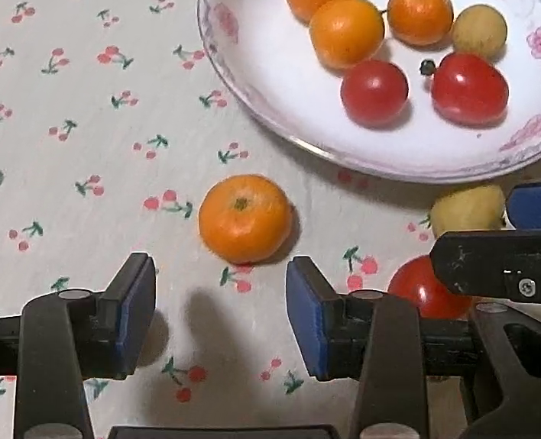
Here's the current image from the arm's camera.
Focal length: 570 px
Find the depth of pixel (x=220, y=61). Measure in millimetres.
Its depth is about 224 mm.

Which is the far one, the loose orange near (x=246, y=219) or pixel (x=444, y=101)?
That would be pixel (x=444, y=101).

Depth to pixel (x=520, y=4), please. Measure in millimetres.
Around 272 mm.

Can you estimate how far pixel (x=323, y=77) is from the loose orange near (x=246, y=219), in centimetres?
Roughly 9.1 cm.

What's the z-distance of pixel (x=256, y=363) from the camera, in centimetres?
I'd say 20.0 cm.

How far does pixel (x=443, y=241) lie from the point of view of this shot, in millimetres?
Depth: 162 mm.

